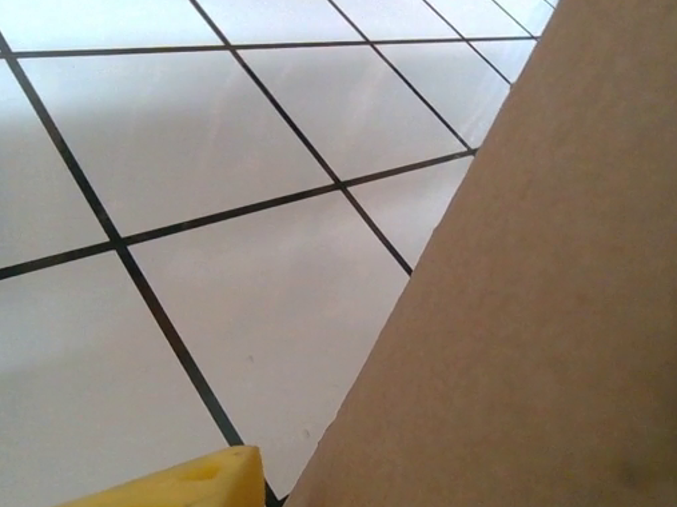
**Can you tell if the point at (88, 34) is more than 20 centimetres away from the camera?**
Yes.

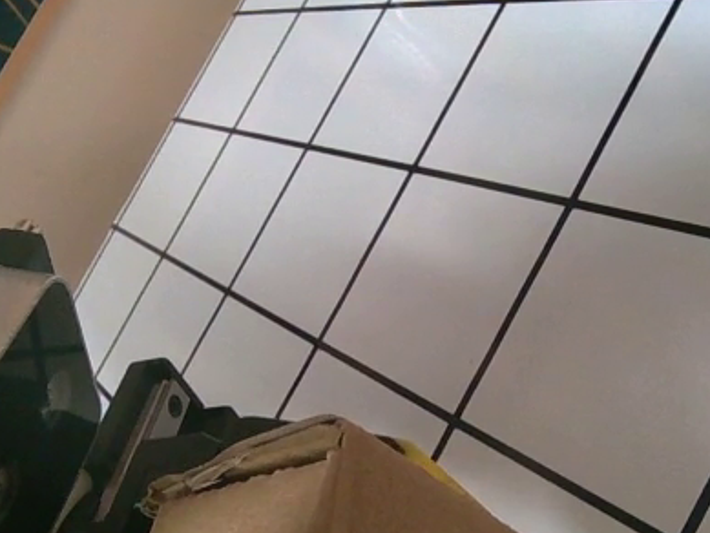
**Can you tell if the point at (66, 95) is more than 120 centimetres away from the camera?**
No.

